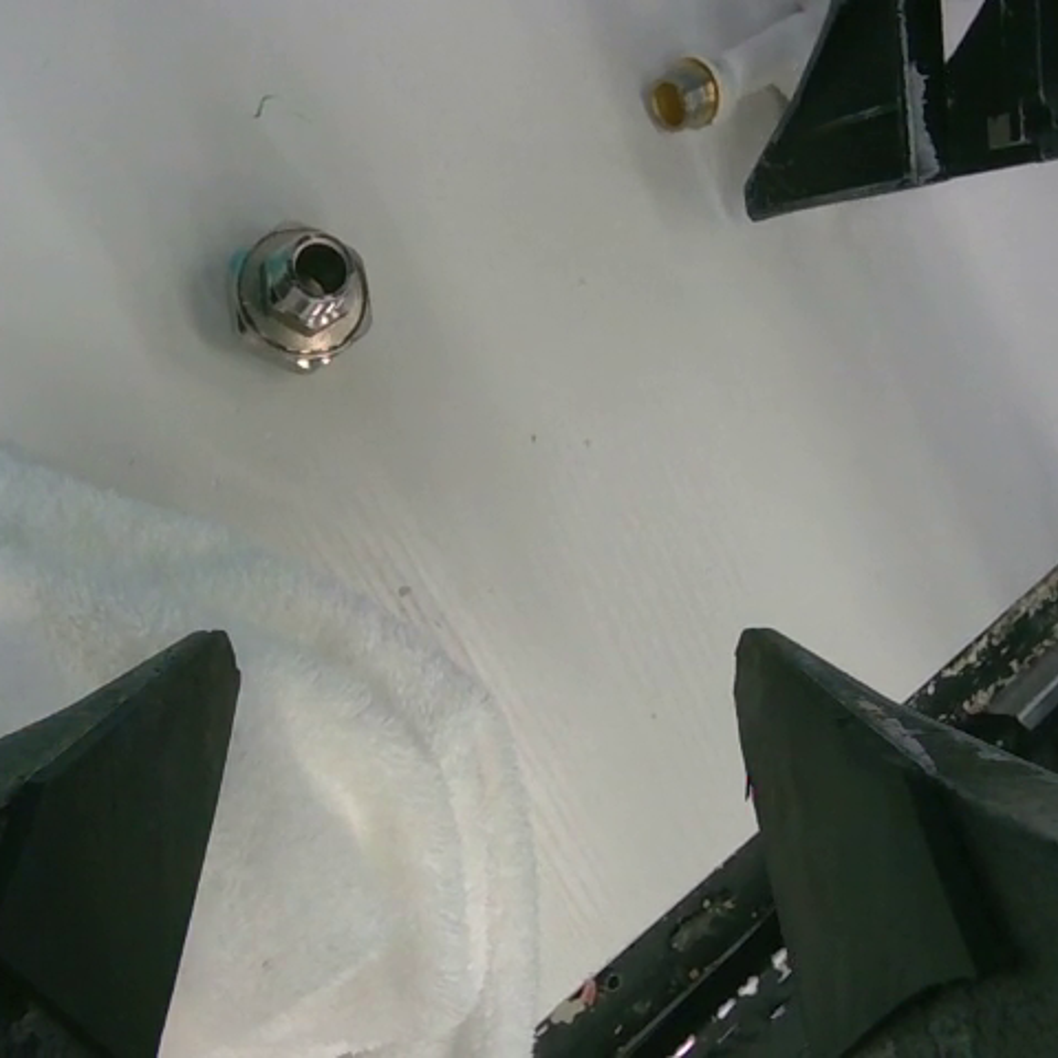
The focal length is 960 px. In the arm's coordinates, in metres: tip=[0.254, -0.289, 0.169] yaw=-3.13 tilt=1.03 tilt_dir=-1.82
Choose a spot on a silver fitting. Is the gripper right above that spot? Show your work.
Silver fitting: pixel (303, 287)
Where the gripper would land: (325, 640)
Error right in the picture ≈ -0.008 m
Error up in the picture ≈ 0.093 m
Picture right, in the arm's axes = (cos(yaw), sin(yaw)) = (cos(-3.13), sin(-3.13)) = (-1.000, -0.012)
Picture up, in the arm's axes = (-sin(yaw), cos(yaw)) = (0.012, -1.000)
Move = error right × picture right + error up × picture up = -0.008 × (-1.000, -0.012) + 0.093 × (0.012, -1.000) = (0.009, -0.093) m
New position = tip + move = (0.254, -0.289) + (0.009, -0.093) = (0.263, -0.382) m
Length of the move = √(0.009² + (-0.093)²) = 0.093 m
Lined up (within 0.02 m)? 0.093 ≥ 0.02, so no
